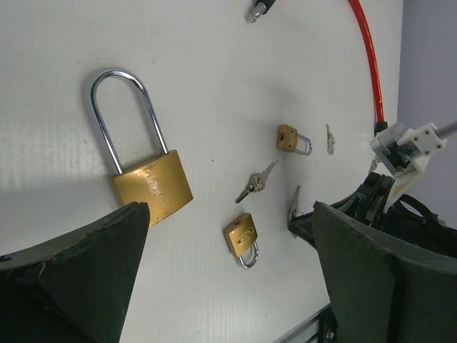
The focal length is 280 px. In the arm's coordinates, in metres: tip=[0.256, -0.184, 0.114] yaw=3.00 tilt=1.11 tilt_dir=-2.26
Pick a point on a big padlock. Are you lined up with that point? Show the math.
Big padlock: pixel (156, 182)
Where the gripper would land, going straight down: (149, 197)
Gap right in the picture ≈ 0.005 m
Gap up in the picture ≈ 0.011 m
Picture right, in the arm's axes = (cos(yaw), sin(yaw)) = (cos(3.00), sin(3.00)) = (-0.990, 0.141)
Picture up, in the arm's axes = (-sin(yaw), cos(yaw)) = (-0.141, -0.990)
Move = gap right · picture right + gap up · picture up = 0.005 · (-0.990, 0.141) + 0.011 · (-0.141, -0.990) = (-0.007, -0.010) m
Target = tip + move = (0.256, -0.184) + (-0.007, -0.010) = (0.249, -0.194) m
Distance to move = √((-0.007)² + (-0.010)²) = 0.012 m
Lined up (within 0.02 m)? 0.012 < 0.02, so yes
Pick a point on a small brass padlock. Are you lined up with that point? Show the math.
Small brass padlock: pixel (240, 234)
Where the gripper would land, going straight down: (149, 197)
Gap right in the picture ≈ 0.105 m
Gap up in the picture ≈ -0.044 m
Picture right, in the arm's axes = (cos(yaw), sin(yaw)) = (cos(3.00), sin(3.00)) = (-0.990, 0.141)
Picture up, in the arm's axes = (-sin(yaw), cos(yaw)) = (-0.141, -0.990)
Move = gap right · picture right + gap up · picture up = 0.105 · (-0.990, 0.141) + (-0.044) · (-0.141, -0.990) = (-0.098, 0.058) m
Target = tip + move = (0.256, -0.184) + (-0.098, 0.058) = (0.158, -0.126) m
Distance to move = √((-0.098)² + 0.058²) = 0.114 m
Lined up (within 0.02 m)? 0.114 ≥ 0.02, so no
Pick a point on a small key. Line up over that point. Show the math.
Small key: pixel (258, 180)
Where the gripper would land, going straight down: (149, 197)
Gap right in the picture ≈ 0.139 m
Gap up in the picture ≈ 0.010 m
Picture right, in the arm's axes = (cos(yaw), sin(yaw)) = (cos(3.00), sin(3.00)) = (-0.990, 0.141)
Picture up, in the arm's axes = (-sin(yaw), cos(yaw)) = (-0.141, -0.990)
Move = gap right · picture right + gap up · picture up = 0.139 · (-0.990, 0.141) + 0.010 · (-0.141, -0.990) = (-0.139, 0.010) m
Target = tip + move = (0.256, -0.184) + (-0.139, 0.010) = (0.117, -0.174) m
Distance to move = √((-0.139)² + 0.010²) = 0.139 m
Already lined up (within 0.02 m)? 0.139 ≥ 0.02, so no
